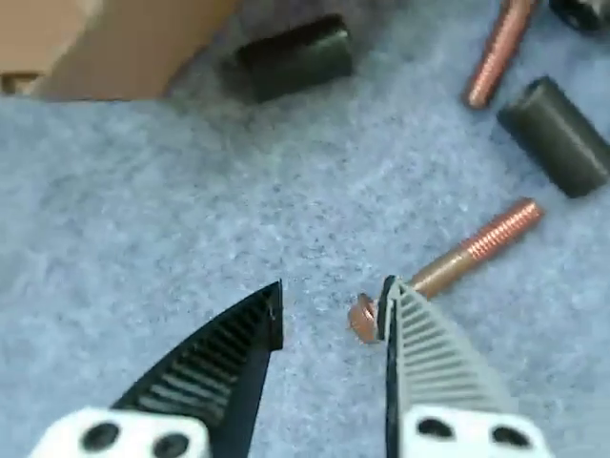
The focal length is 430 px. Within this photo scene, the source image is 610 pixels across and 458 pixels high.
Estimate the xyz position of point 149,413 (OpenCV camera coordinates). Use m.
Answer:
(-0.029, 0.034, 0.079)

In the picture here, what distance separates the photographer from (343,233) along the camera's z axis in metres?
0.156

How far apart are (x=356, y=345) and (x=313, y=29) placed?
0.375 feet

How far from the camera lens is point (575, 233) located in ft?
0.476

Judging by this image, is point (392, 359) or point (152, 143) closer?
point (392, 359)

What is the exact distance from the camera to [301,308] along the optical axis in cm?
16.8

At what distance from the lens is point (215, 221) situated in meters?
0.162

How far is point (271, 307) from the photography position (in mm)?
116

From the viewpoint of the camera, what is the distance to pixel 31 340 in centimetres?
19.1

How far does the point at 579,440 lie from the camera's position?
0.167m

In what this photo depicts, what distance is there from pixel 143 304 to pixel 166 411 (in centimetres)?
10.4

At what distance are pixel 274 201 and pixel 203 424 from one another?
0.091m

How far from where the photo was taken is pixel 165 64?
12.8 centimetres

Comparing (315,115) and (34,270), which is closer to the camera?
(315,115)

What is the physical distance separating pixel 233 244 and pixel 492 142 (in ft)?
0.320

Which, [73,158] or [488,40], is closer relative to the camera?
[488,40]

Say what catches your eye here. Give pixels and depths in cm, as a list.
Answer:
- copper bolt (457, 256): 14.8 cm

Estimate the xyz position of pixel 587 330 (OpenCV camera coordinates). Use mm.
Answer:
(101, 37, 154)
